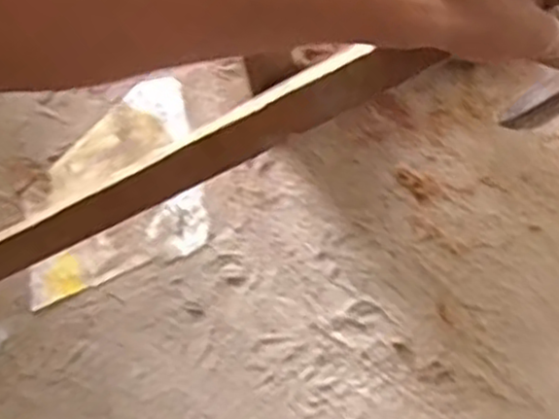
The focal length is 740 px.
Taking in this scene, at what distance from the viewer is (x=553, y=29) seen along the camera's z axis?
37.6cm

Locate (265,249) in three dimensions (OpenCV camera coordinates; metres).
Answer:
(-0.012, 0.037, 0.722)

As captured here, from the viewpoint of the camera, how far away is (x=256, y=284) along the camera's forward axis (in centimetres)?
70.7

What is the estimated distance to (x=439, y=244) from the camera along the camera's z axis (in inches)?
27.76

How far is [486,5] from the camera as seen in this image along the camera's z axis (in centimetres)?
35.1

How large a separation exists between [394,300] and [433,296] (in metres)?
0.036

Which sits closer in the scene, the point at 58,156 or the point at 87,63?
the point at 87,63

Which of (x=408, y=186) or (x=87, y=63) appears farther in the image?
(x=408, y=186)

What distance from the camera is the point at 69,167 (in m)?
0.775

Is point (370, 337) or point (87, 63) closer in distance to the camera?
point (87, 63)

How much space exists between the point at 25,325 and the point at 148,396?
0.439ft

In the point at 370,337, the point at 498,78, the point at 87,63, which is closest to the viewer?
the point at 87,63

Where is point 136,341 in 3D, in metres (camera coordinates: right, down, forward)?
(-0.126, 0.116, 0.691)

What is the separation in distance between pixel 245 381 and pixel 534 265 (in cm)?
28.5

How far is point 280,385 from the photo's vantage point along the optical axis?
2.177 ft

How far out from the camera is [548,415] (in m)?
0.629

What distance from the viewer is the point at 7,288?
714mm

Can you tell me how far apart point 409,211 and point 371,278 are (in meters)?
0.079

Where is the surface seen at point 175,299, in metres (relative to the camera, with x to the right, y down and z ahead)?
(-0.094, 0.081, 0.704)

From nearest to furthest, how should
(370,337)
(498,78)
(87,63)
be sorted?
(87,63) < (370,337) < (498,78)

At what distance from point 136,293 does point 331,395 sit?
20.2 centimetres

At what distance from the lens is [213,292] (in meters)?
0.707

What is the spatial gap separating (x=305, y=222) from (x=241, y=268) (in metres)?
0.076
